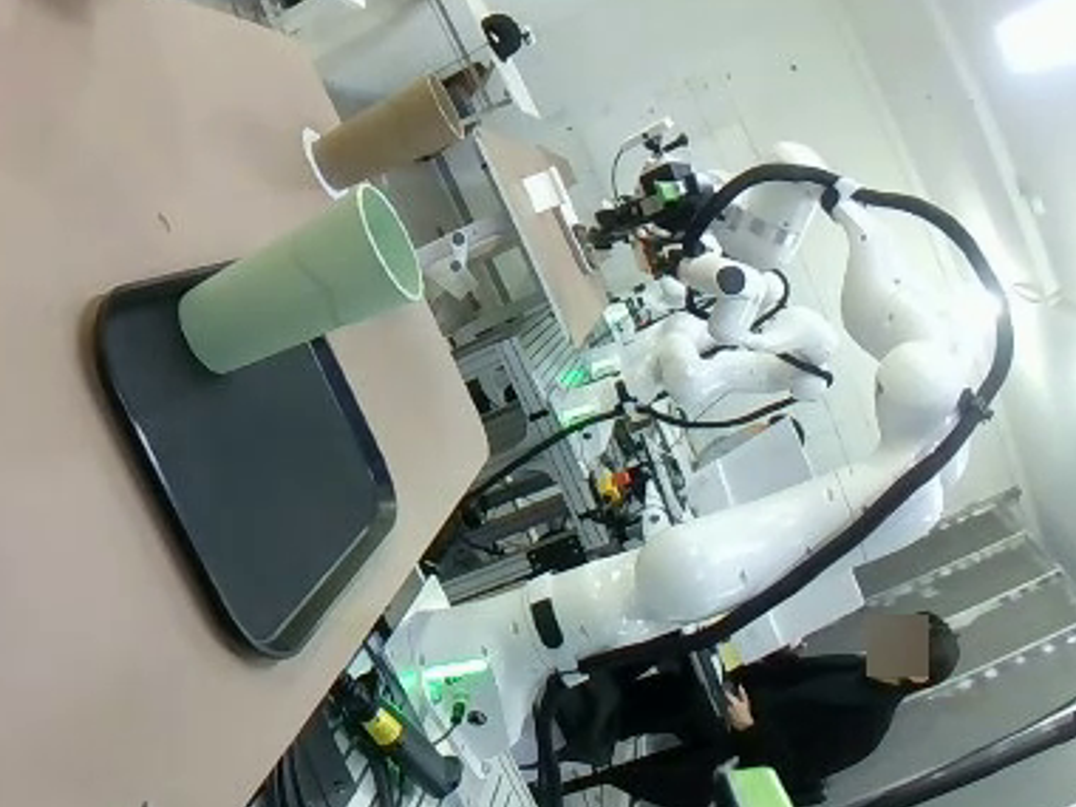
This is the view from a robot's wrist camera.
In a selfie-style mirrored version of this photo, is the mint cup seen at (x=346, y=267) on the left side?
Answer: No.
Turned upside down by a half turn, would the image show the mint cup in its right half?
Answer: Yes.
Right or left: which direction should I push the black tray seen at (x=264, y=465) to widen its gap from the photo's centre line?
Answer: Left.
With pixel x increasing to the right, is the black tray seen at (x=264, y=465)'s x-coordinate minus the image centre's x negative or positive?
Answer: Negative.
